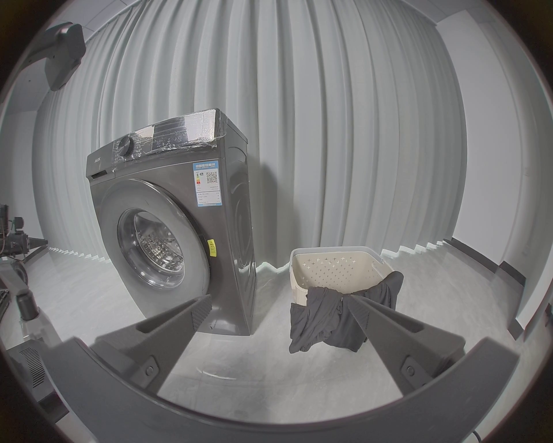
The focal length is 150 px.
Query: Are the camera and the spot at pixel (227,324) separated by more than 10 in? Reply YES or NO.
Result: YES.
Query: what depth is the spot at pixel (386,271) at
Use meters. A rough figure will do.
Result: 0.49
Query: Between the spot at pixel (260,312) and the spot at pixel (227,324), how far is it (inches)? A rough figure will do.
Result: 9
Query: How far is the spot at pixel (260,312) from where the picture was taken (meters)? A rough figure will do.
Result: 0.71
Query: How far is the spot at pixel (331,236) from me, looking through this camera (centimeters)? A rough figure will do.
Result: 101
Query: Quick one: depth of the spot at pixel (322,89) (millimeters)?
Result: 676
